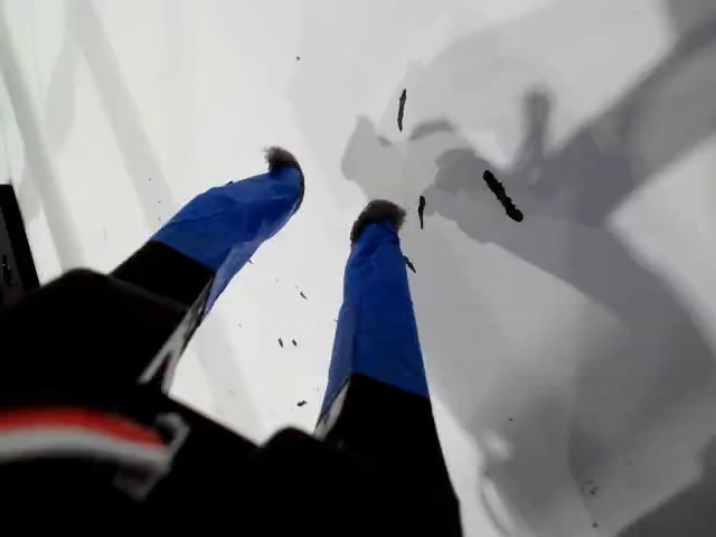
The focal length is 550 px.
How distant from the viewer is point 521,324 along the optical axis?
161 mm

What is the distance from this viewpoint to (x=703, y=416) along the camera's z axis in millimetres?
133

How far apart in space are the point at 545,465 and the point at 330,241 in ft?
0.344

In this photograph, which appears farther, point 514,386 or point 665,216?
point 514,386

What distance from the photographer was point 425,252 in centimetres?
17.8

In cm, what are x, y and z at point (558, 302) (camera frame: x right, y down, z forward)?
(5.6, 0.9, 15.1)

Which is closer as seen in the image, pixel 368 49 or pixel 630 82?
pixel 630 82

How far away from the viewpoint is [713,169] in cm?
11.8

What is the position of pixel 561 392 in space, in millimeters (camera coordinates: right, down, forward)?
(59, 35, 158)

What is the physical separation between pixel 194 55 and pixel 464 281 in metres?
0.155

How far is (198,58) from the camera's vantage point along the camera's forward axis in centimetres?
23.5

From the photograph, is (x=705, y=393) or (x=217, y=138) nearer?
(x=705, y=393)

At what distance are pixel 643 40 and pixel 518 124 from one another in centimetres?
3.4

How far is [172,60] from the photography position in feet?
0.816

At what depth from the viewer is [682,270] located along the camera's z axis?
5.03 inches

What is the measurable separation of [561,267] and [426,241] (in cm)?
4.4

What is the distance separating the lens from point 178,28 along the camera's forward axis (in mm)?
239

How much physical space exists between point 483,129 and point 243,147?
0.114m

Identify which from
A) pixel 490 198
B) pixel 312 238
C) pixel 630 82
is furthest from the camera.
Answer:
pixel 312 238

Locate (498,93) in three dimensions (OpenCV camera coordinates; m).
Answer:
(0.038, -0.047, 0.147)

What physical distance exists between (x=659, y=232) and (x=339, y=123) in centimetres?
10.5

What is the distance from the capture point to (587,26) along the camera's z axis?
0.128m

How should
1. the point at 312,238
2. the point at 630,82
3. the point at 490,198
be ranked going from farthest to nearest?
the point at 312,238 > the point at 490,198 > the point at 630,82
